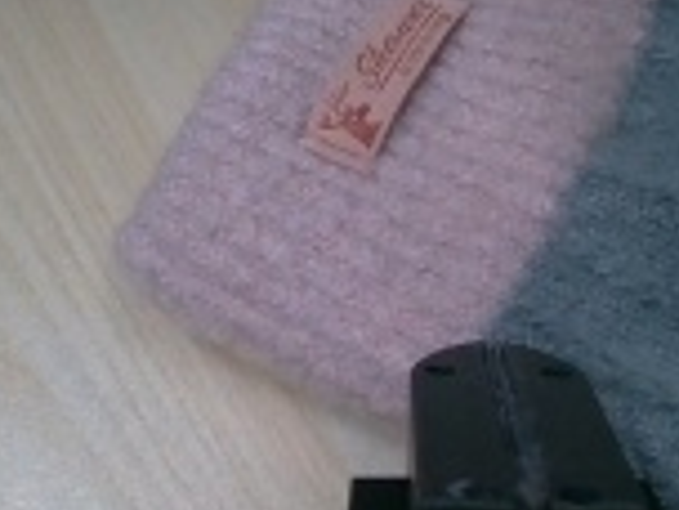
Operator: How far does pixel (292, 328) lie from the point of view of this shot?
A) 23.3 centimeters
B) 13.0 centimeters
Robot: B
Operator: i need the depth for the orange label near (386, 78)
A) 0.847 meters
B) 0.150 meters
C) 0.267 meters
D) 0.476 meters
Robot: B
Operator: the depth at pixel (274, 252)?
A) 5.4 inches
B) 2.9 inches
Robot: A
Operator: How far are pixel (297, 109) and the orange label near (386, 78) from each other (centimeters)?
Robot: 1.4 centimeters
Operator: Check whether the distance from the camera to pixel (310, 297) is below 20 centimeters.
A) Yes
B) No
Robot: A
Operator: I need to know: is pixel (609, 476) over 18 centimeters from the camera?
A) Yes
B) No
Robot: B
